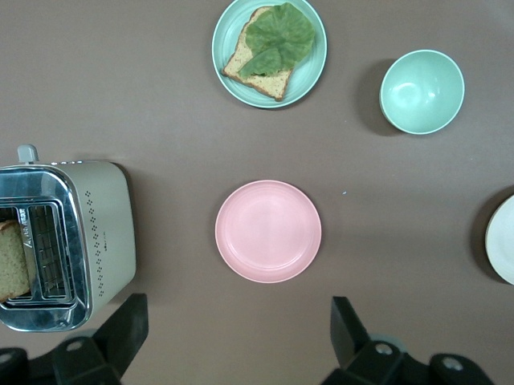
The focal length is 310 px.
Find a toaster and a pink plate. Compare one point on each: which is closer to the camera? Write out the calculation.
Toaster: pixel (70, 206), depth ~ 43.6 cm
Pink plate: pixel (268, 224), depth ~ 59.9 cm
Comparison: 43.6 < 59.9
Closer: toaster
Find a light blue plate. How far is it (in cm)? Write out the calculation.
Location: (236, 15)
Opposite edges: (212, 54), (326, 54)
Apparent size = 326 - 212 = 114 px
True size ~ 19.9 cm
Depth = focal length * true size / apparent size = 310 * 19.9 / 114 = 54.1 cm
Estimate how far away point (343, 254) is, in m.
0.601
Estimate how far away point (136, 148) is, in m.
0.589
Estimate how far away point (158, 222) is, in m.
0.608
